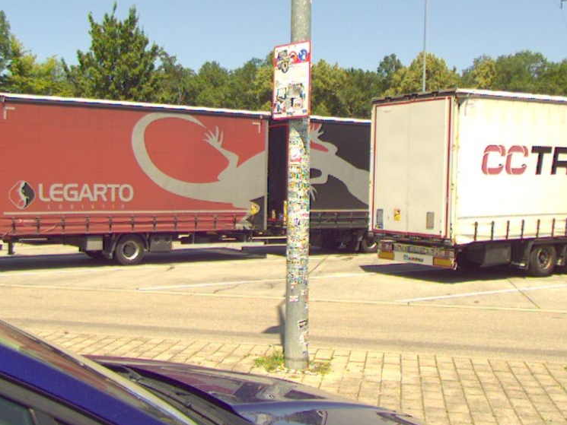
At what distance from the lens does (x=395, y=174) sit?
17.5 meters

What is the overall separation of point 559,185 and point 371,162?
4.48 m

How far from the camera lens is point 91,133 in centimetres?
1809

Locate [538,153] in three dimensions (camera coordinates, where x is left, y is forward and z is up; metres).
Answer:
(-5.79, 18.05, 1.29)

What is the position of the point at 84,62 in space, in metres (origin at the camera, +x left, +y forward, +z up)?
(12.51, 45.86, 8.99)

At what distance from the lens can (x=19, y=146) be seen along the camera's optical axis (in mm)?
17049

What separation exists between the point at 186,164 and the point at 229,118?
1.78 meters

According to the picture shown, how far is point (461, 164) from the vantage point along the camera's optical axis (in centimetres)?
1655

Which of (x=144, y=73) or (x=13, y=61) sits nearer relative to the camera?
(x=13, y=61)

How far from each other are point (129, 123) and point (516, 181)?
30.5 feet

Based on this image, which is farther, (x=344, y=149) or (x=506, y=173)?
(x=344, y=149)

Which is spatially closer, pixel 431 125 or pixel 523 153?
pixel 431 125

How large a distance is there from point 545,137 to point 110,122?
1033 centimetres

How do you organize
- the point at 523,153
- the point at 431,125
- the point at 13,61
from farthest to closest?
1. the point at 13,61
2. the point at 523,153
3. the point at 431,125

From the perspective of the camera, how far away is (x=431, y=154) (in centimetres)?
1666

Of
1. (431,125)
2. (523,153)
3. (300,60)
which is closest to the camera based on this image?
(300,60)

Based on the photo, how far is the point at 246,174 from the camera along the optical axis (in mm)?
21057

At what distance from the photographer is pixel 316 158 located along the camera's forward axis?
22.3 meters

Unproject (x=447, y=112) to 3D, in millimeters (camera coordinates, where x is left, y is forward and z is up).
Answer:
(-3397, 16328, 2021)

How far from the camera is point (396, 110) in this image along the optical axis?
57.3 ft

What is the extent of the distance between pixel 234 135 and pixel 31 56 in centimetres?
2840

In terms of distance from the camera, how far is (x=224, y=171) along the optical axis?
2045cm

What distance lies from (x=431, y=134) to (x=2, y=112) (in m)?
9.64
